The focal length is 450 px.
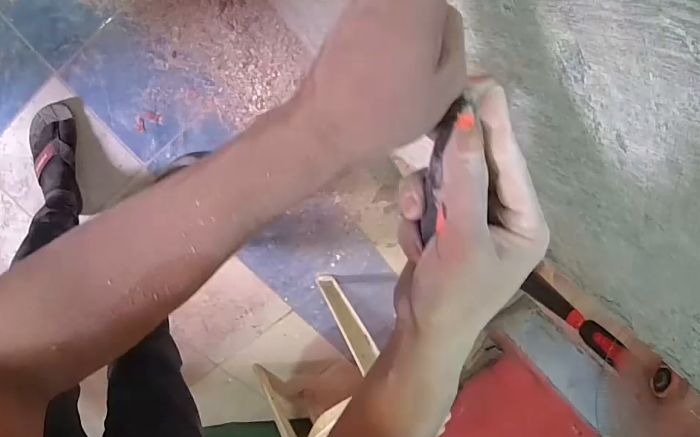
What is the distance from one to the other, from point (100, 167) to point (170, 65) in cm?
28.6

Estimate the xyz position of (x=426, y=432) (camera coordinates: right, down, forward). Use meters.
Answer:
(0.059, 0.148, 0.284)

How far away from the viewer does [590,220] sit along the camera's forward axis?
435 millimetres

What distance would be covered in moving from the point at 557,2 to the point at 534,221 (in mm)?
150

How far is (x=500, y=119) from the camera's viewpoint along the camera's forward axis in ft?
0.78

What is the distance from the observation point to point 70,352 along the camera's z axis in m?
0.19

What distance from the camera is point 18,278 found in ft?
0.59

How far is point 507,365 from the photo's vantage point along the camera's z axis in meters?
1.72

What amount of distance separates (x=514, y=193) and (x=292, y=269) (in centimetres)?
102.1

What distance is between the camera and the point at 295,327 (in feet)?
4.28

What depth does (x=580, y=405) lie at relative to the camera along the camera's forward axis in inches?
47.34

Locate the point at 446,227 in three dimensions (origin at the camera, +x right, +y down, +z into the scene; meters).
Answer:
(0.052, 0.005, 0.236)

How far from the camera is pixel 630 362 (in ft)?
3.01

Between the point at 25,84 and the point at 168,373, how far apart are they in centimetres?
71.2

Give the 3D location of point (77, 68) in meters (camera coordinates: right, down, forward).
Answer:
(-0.577, -0.328, 0.793)

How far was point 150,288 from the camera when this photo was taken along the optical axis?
0.20m
